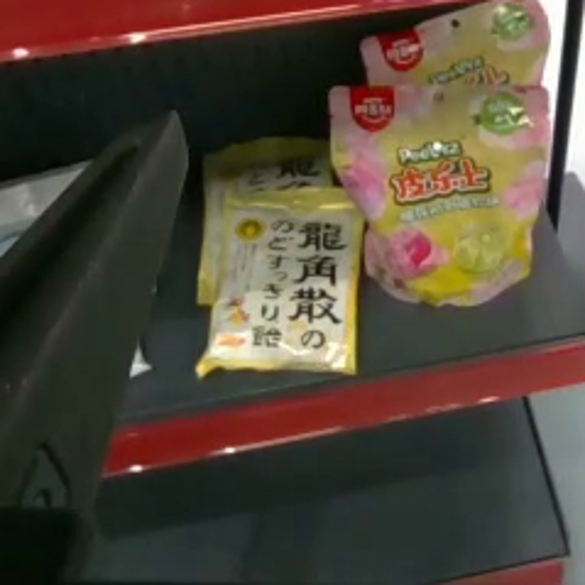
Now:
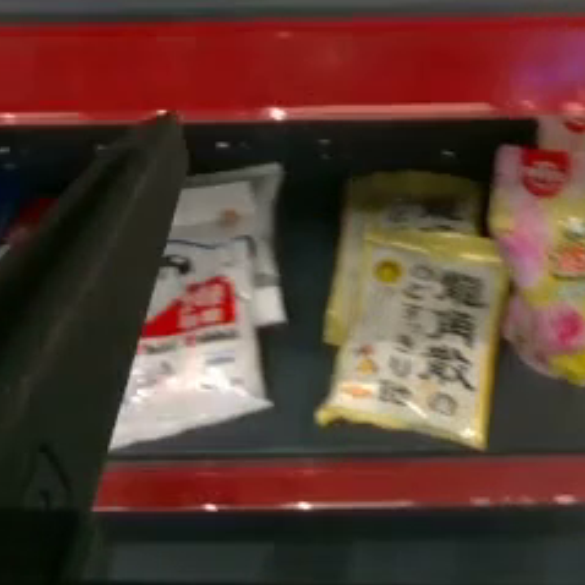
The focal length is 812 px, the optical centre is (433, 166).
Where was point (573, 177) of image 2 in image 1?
[399, 108]
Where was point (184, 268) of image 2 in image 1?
hidden
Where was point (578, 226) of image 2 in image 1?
[409, 152]
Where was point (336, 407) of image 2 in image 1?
[214, 359]
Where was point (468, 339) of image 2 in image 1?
[332, 278]
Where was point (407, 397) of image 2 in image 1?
[279, 339]
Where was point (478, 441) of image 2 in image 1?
[348, 368]
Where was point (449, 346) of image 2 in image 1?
[314, 287]
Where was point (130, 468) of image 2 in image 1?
hidden
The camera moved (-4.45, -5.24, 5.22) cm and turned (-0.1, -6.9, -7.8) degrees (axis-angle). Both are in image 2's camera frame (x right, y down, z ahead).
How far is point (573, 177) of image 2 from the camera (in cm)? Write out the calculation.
Same point in image 1: (399, 108)
Lens distortion: small
With the camera's turn undone = (399, 108) rotated by (0.1, 6.9, 7.8) degrees = (505, 109)
Disparity in x = 505 - 573 = -68 px
Pixels from centre = 505 - 433 = 72 px
Depth = (focal length · move right - pixels from centre · move ahead) / disparity = (812 · (-4.45) - 72 · 5.22) / (-68) = (-3613.4 - 375.84) / (-68) = -3989.24 / (-68) = 58.7 cm
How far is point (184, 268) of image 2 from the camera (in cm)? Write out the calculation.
Same point in image 1: hidden, so can't triangulate
Depth ≈ 69.9 cm
